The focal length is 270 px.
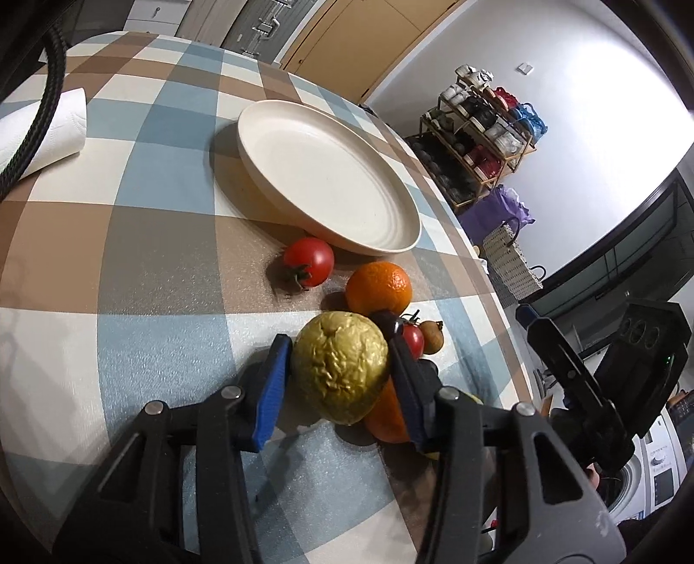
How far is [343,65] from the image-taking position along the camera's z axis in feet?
6.293

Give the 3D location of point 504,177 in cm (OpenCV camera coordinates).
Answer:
(115.3, -67.3, 152.3)

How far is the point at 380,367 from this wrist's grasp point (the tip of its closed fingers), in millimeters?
33

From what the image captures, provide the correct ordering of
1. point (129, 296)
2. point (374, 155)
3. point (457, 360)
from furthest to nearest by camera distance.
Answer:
point (374, 155) → point (457, 360) → point (129, 296)

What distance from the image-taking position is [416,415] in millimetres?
72

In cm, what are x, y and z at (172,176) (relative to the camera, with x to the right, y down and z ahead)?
(-11.8, -6.9, 15.3)

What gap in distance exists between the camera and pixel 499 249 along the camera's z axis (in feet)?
3.472

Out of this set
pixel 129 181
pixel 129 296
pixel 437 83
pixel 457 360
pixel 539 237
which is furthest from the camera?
pixel 437 83

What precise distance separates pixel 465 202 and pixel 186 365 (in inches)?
69.67

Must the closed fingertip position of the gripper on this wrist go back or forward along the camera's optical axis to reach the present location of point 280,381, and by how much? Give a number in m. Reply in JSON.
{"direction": "back", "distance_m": 0.038}

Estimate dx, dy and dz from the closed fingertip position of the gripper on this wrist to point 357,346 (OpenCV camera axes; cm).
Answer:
(0.7, -0.6, -2.9)

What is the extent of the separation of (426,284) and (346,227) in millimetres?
111

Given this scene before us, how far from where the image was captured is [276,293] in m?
0.162

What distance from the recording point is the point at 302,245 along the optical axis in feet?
0.534

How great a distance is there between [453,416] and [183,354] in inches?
4.65

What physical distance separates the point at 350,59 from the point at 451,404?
8.822 feet

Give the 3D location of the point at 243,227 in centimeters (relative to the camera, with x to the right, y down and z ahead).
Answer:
(-6.5, -3.1, 17.1)

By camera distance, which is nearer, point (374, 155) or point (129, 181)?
point (129, 181)

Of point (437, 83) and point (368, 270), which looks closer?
point (368, 270)

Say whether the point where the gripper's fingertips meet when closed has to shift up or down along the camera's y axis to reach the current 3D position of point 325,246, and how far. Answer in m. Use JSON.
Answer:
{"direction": "up", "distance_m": 0.052}

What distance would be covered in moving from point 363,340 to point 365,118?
559 mm

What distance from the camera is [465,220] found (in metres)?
1.480

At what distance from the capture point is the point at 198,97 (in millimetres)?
217

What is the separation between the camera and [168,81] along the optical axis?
20.1 centimetres

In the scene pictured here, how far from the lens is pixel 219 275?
14.3 centimetres

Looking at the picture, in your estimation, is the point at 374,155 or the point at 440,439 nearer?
the point at 440,439
